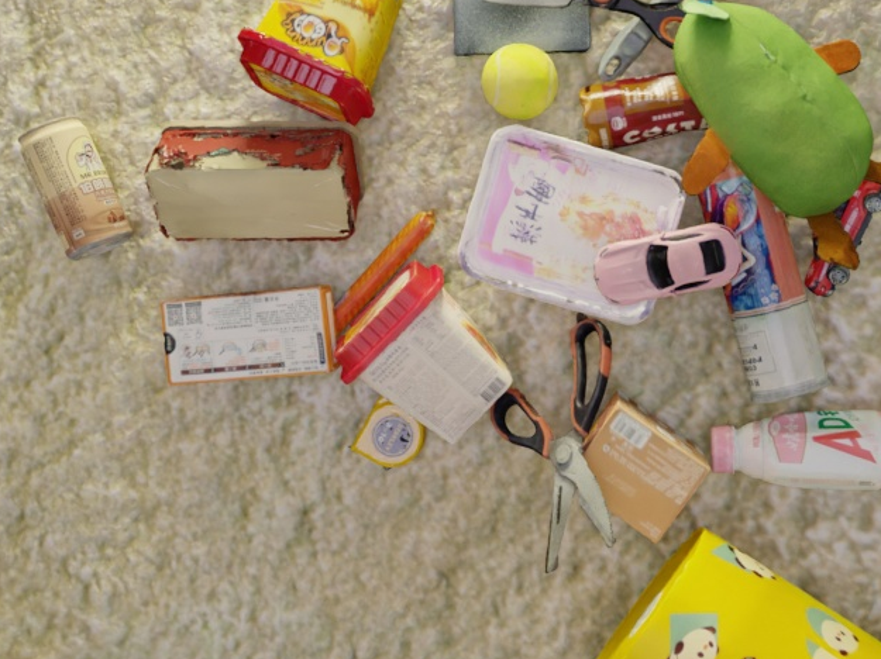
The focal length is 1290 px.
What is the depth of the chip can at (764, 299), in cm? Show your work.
Edges: (731, 166), (793, 397)
Actual span across the line of sight ≈ 20.4 cm
Span in the image = √((793 − 731)² + (397 − 166)²) = 239 px
Depth = focal length × actual span / span in the image = 1290 × 20.4 / 239 = 110.1 cm
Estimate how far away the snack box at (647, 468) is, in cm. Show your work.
Edges: (587, 435), (686, 505)
Actual span across the line of sight ≈ 10.2 cm
Span in the image = √((686 − 587)² + (505 − 435)²) = 121 px
Depth = focal length × actual span / span in the image = 1290 × 10.2 / 121 = 108.7 cm
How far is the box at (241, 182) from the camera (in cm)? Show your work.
Edges: (146, 183), (361, 183)
Actual span across the line of sight ≈ 18.2 cm
Span in the image = 361 − 146 = 215 px
Depth = focal length × actual span / span in the image = 1290 × 18.2 / 215 = 109.2 cm
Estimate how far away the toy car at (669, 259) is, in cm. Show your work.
Edges: (595, 279), (744, 250)
Actual span across the line of sight ≈ 12.5 cm
Span in the image = √((744 − 595)² + (279 − 250)²) = 152 px
Depth = focal length × actual span / span in the image = 1290 × 12.5 / 152 = 106.1 cm
